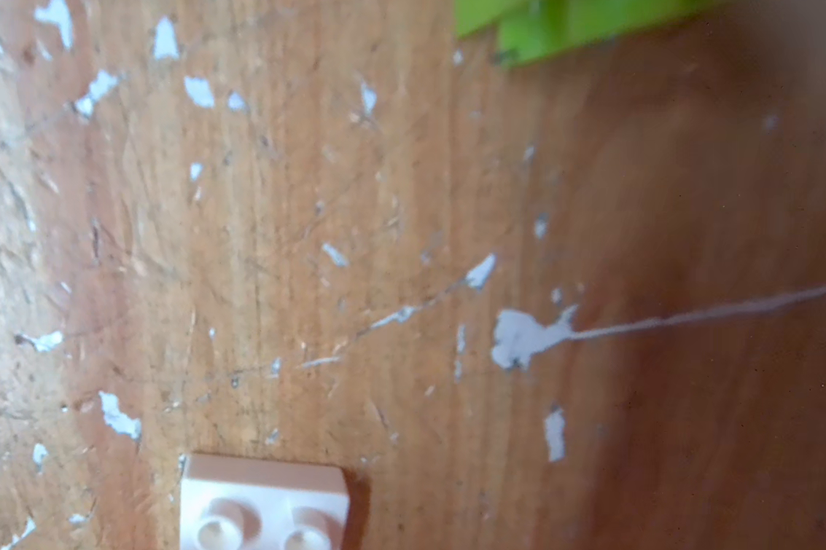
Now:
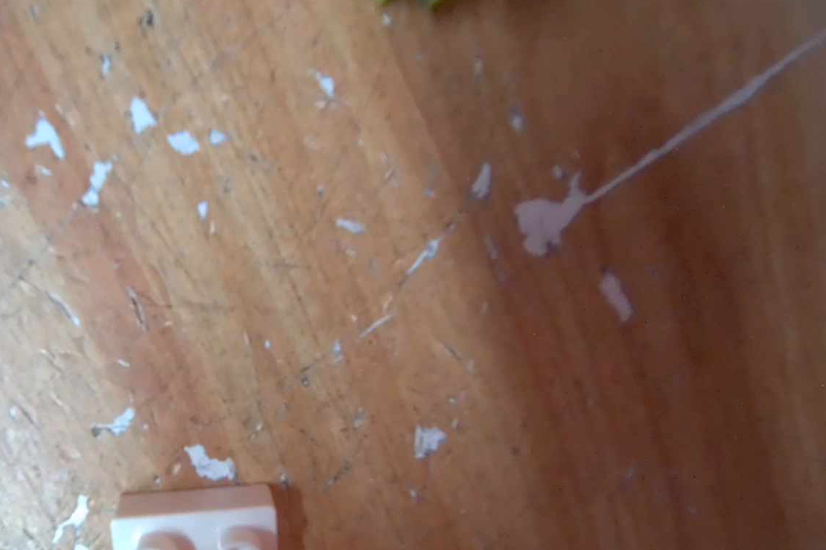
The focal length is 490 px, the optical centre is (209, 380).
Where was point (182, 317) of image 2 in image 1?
[137, 270]
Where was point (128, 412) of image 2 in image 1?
[56, 336]
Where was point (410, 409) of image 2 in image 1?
[321, 450]
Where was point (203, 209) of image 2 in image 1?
[195, 171]
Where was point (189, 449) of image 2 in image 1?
[104, 395]
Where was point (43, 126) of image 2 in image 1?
[58, 3]
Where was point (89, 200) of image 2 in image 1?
[82, 108]
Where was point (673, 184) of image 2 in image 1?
[657, 359]
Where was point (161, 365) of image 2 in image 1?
[102, 305]
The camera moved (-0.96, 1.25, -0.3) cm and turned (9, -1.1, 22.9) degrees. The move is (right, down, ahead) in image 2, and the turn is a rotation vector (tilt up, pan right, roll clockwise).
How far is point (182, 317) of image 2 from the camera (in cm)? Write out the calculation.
Same point in image 1: (137, 270)
Lens distortion: small
With the camera's turn undone = (137, 270) rotated by (-9, 1.1, -22.9) degrees = (126, 381)
Shift in y = 381 - 317 = 64 px
Pixels from centre = 381 - 380 = 1 px
Depth = (focal length * move down - pixels from centre * move ahead) / shift = (490 * 1.25 - 1 * (-0.3)) / 64 = (612.5 - (-0.3)) / 64 = 612.8 / 64 = 9.6 cm
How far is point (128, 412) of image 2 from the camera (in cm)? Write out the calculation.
Same point in image 1: (56, 336)
Lens distortion: small
With the camera's turn undone = (56, 336) rotated by (-9, 1.1, -22.9) degrees = (75, 472)
Shift in y = 472 - 412 = 60 px
Pixels from centre = 472 - 380 = 92 px
Depth = (focal length * move down - pixels from centre * move ahead) / shift = (490 * 1.25 - 92 * (-0.3)) / 60 = (612.5 - (-27.6)) / 60 = 640.1 / 60 = 10.7 cm
